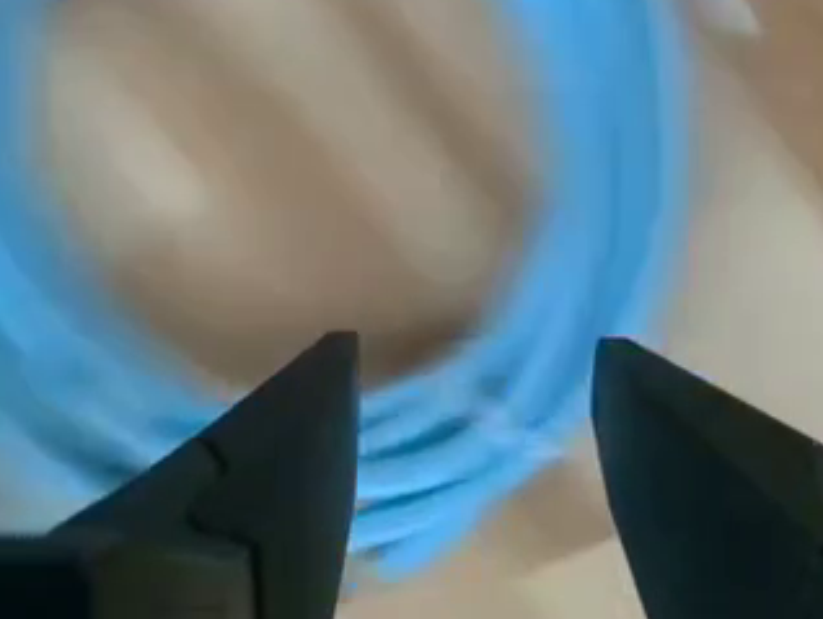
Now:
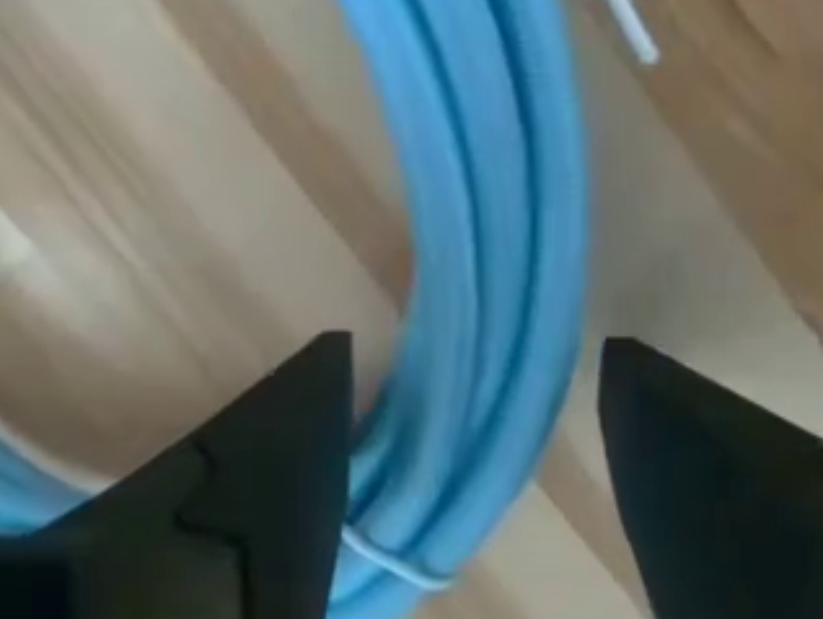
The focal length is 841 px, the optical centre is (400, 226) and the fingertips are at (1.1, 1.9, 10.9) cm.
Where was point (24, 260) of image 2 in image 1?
[204, 206]
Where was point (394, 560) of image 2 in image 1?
[525, 431]
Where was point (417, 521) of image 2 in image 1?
[546, 402]
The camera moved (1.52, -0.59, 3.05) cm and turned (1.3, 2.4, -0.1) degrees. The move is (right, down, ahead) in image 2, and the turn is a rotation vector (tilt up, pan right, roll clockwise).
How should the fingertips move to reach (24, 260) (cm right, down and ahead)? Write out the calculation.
Match in image 1: (204, 206)
Lens distortion: small
Without the rotation = (204, 206) rotated by (-1.3, -2.4, 0.1) degrees = (167, 225)
Shift in x = 167 − 24 = 143 px
Pixels from centre = 167 − 400 = -233 px
Depth = (focal length × move right − pixels from centre × move ahead) / shift = (841 × 1.52 − (-233) × 3.05) / 143 = (1278.32 − (-710.65)) / 143 = 1988.97 / 143 = 13.9 cm
Right of the camera = (x − centre x) × depth / focal length = (24 − 400) × 13.9 / 841 = -6.2 cm
Down from the camera = (y − centre y) × depth / focal length = (260 − 226) × 13.9 / 841 = 0.6 cm
Offset = (right, down, depth) − fingertips = (-6.2, 0.6, 13.9) − (1.1, 1.9, 10.9) = (-7.3, -1.3, 3.0) cm
Is that point where the fingertips would close? no
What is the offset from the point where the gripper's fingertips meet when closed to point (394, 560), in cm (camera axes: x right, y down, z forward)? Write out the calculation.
Match in image 1: (525, 431)
Lens distortion: small
Without the rotation = (525, 431) rotated by (-1.3, -2.4, 0.1) degrees = (489, 450)
Shift in y = 450 − 560 = -110 px
Pixels from centre = 450 − 226 = 224 px
Depth = (focal length × move down − pixels from centre × move ahead) / shift = (841 × (-0.59) − 224 × 3.05) / (-110) = (-496.19 − 683.2) / (-110) = -1179.39 / (-110) = 10.7 cm
Right of the camera = (x − centre x) × depth / focal length = (394 − 400) × 10.7 / 841 = -0.1 cm
Down from the camera = (y − centre y) × depth / focal length = (560 − 226) × 10.7 / 841 = 4.2 cm
Offset = (right, down, depth) − fingertips = (-0.1, 4.2, 10.7) − (1.1, 1.9, 10.9) = (-1.2, 2.3, -0.2) cm
Is that point where the fingertips would close? no
